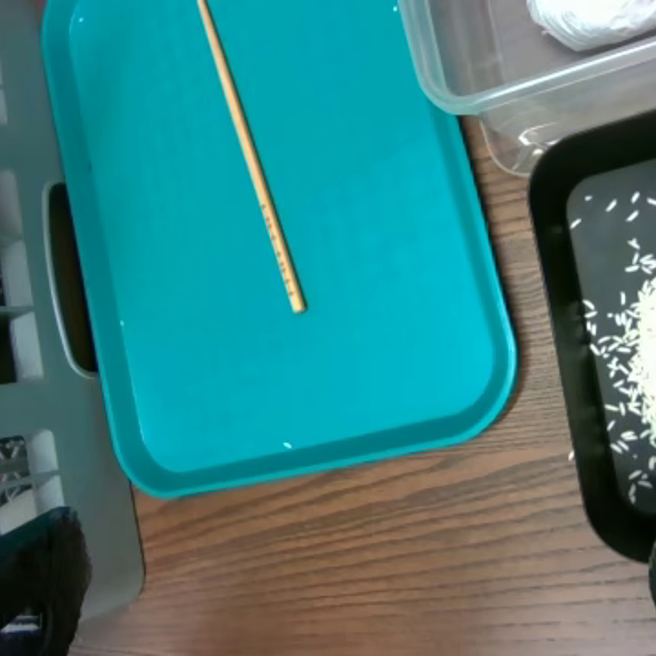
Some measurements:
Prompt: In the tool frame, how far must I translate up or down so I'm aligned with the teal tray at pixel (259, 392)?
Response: 0.130 meters down

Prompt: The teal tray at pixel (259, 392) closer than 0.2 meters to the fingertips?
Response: no

